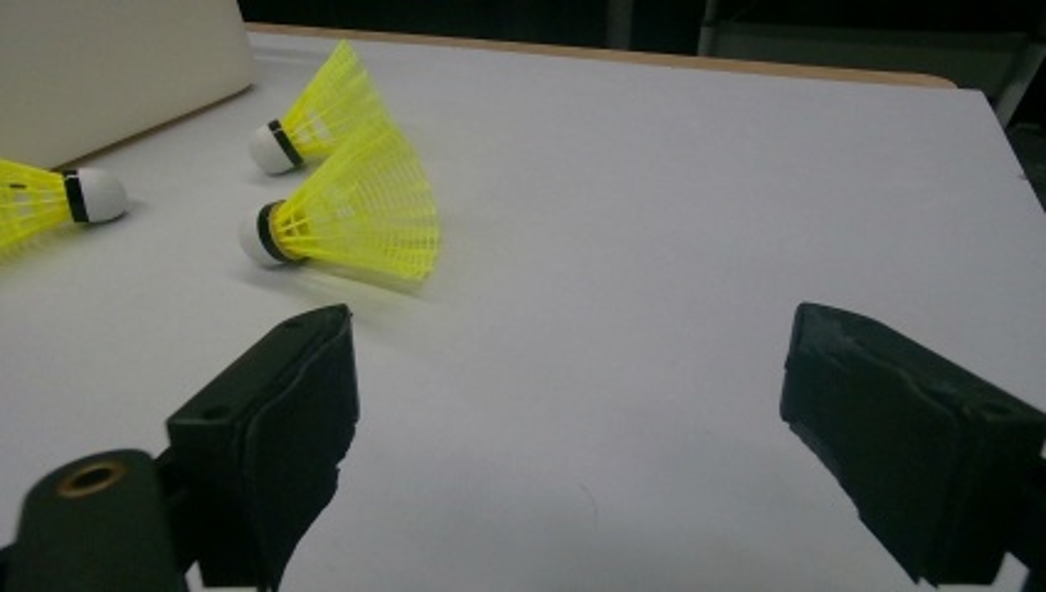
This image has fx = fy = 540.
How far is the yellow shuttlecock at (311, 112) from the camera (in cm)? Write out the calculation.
True size ≈ 7.8 cm
Endpoints: (252, 152), (367, 76)
Size in pixels = sqrt((367 - 252)^2 + (152 - 76)^2) = 138 px
Depth = focal length * true size / size in pixels = 540 * 7.8 / 138 = 30.5 cm
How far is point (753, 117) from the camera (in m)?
0.337
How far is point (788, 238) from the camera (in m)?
0.236
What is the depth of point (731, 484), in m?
0.147
